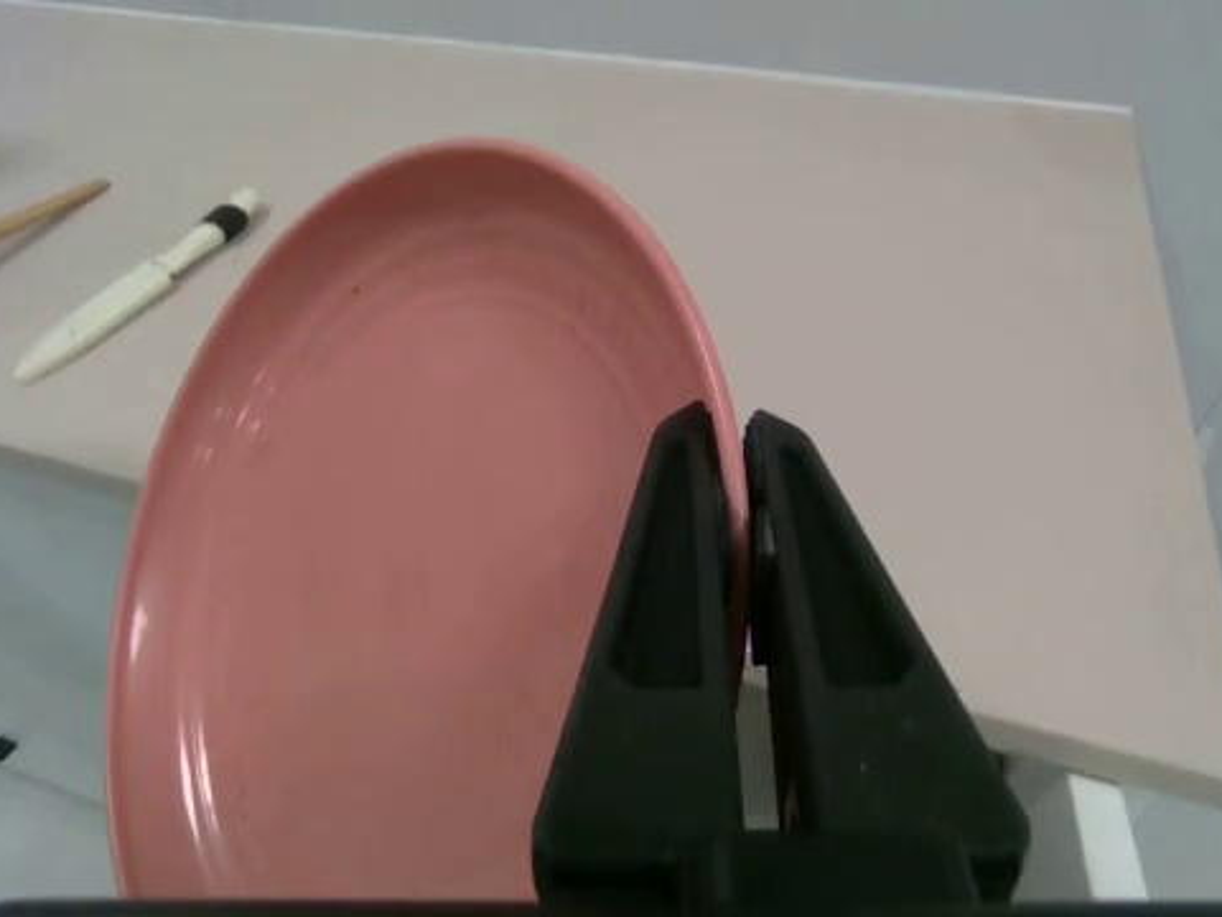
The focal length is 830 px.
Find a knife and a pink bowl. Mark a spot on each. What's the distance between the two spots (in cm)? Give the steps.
Knife: pixel (143, 289), depth ≈ 46.1 cm
Pink bowl: pixel (454, 355), depth ≈ 16.5 cm
Offset in the image plane ≈ 26.0 cm
Depth offset = 46.1 − 16.5 = 29.6 cm
Straight-line distance = √(offset in the image plane² + depth offset²) = √(26.0² + 29.6²) = 39.4 cm
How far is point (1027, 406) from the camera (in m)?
0.380
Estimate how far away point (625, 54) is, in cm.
76.1
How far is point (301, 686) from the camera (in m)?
0.172
